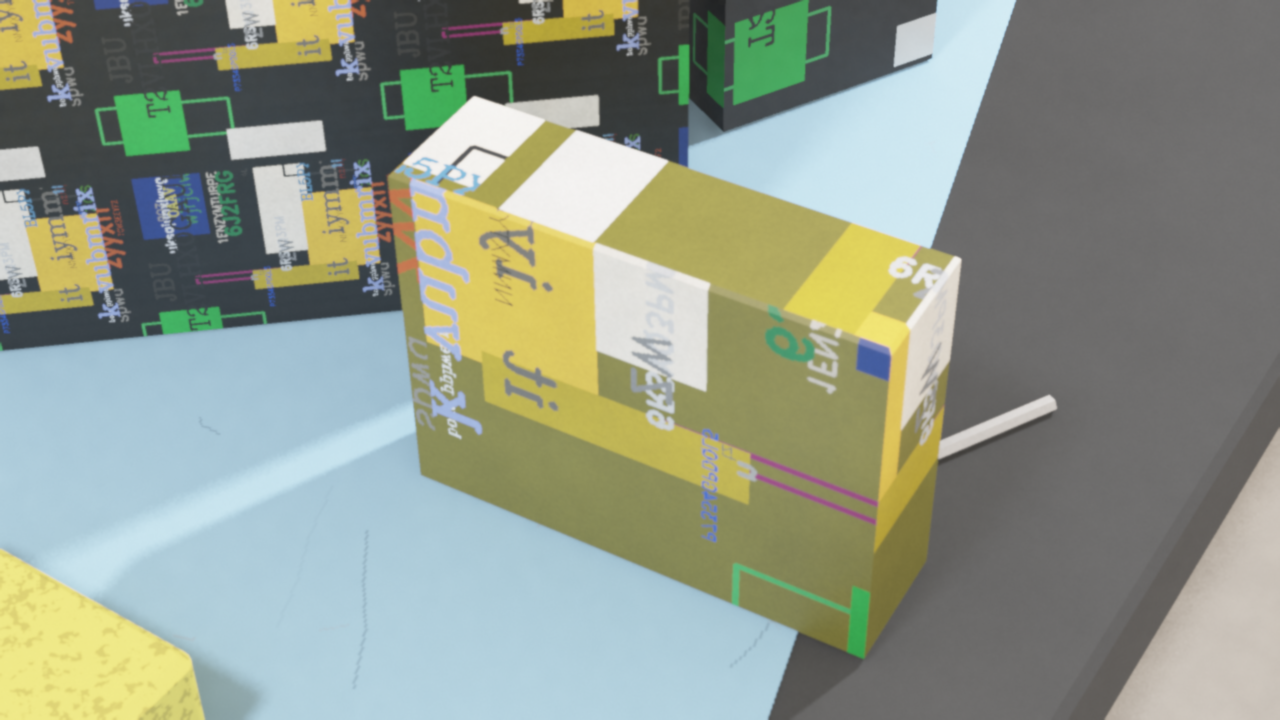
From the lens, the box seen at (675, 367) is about 35.2 cm away.
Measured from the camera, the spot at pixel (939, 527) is 39.8 cm away.
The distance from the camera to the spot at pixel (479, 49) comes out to 40.3 cm.
